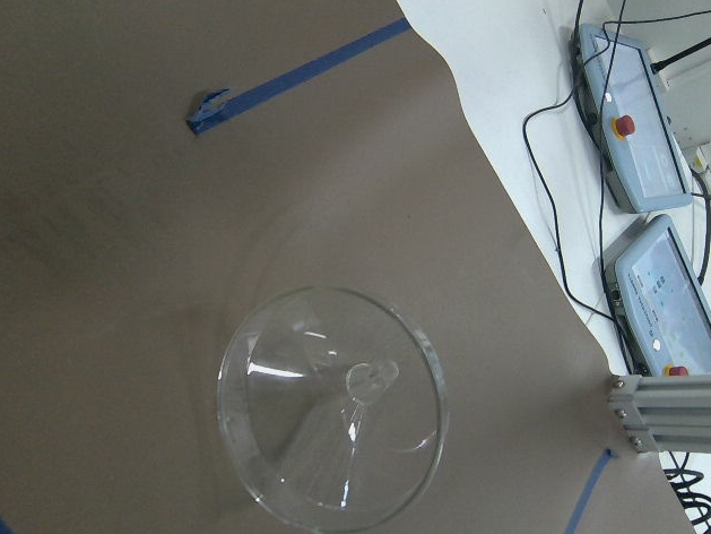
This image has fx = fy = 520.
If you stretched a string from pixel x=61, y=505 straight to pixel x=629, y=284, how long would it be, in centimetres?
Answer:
Just about 68.1 cm.
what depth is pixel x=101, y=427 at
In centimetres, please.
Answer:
Approximately 23.3 cm.
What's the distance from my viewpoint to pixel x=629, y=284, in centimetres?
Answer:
Depth: 69.1 cm.
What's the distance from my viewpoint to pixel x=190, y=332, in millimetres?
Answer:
266 mm from the camera.
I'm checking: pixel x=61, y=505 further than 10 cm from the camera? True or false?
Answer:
True
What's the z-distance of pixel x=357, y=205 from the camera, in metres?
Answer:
It's roughly 0.349 m from the lens.
